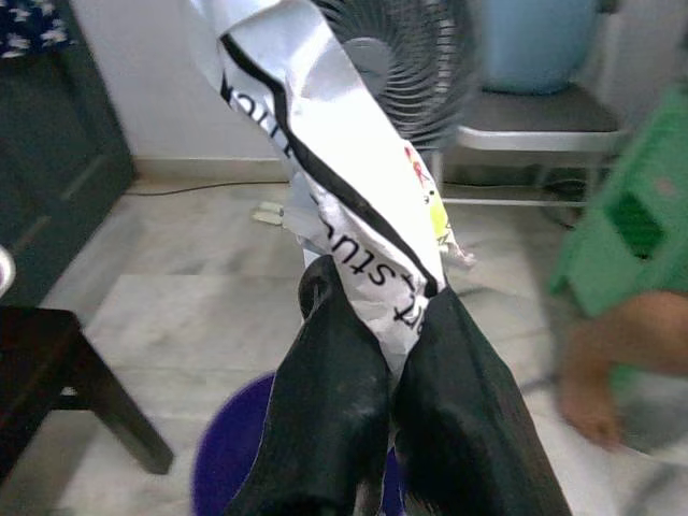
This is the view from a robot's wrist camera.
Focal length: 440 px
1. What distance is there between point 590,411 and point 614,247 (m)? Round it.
0.31 m.
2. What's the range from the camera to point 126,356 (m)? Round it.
0.97 m.
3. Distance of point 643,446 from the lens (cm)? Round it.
82 cm.
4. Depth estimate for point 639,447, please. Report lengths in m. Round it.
0.82 m.
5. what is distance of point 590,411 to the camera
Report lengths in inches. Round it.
32 in.
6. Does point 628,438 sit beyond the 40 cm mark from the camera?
Yep.
